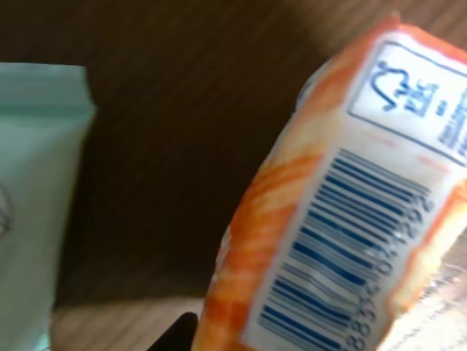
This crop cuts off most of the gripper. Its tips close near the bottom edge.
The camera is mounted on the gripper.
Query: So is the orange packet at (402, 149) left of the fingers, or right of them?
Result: right
